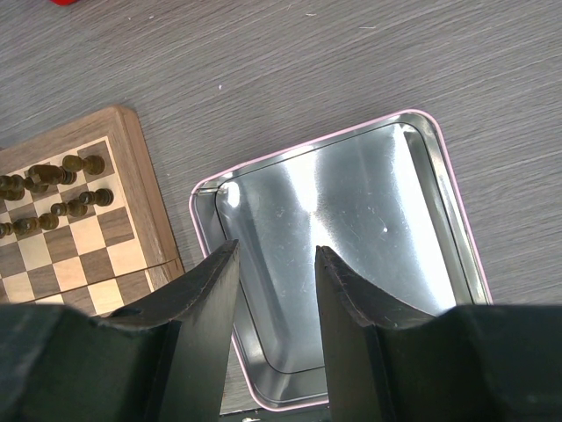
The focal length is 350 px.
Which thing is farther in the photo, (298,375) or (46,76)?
(46,76)

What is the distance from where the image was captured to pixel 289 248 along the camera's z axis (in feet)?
0.974

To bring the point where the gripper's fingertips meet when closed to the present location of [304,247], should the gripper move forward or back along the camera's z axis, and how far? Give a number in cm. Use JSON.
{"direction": "forward", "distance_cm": 14.5}

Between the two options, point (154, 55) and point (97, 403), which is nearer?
point (97, 403)

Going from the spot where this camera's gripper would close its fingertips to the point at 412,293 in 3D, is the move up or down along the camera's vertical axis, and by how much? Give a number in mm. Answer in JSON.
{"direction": "down", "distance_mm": 50}

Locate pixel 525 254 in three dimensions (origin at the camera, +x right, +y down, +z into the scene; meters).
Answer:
(0.188, 0.034, 0.263)

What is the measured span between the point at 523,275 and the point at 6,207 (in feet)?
1.496

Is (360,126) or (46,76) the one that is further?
(46,76)

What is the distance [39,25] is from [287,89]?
25.2cm

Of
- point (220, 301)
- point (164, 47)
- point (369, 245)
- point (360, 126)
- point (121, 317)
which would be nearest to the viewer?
point (121, 317)

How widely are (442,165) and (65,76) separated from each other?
34.8 cm

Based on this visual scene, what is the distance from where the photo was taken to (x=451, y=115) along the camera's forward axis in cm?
26.6

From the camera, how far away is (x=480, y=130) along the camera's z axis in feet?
0.862

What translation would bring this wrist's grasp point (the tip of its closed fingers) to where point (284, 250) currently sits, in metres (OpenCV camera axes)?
(0.005, 0.016, 0.148)

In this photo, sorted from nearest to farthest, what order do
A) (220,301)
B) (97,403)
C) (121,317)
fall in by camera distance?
(97,403) → (121,317) → (220,301)

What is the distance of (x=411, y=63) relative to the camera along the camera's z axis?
26.9 centimetres

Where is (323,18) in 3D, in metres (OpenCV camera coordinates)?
(0.034, -0.157, 0.279)

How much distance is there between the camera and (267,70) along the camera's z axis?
29.1cm

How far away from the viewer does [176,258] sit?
31.1cm

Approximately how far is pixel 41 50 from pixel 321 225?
317 millimetres

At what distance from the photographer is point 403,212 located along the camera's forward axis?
0.277 m

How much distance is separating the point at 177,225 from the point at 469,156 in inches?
9.99

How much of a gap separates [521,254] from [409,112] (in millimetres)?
148

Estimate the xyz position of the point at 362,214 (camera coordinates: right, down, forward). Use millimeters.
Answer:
(66, 3, 283)

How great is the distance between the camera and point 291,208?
0.294 m

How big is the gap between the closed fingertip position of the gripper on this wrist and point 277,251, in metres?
0.151

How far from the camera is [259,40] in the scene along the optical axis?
290 mm
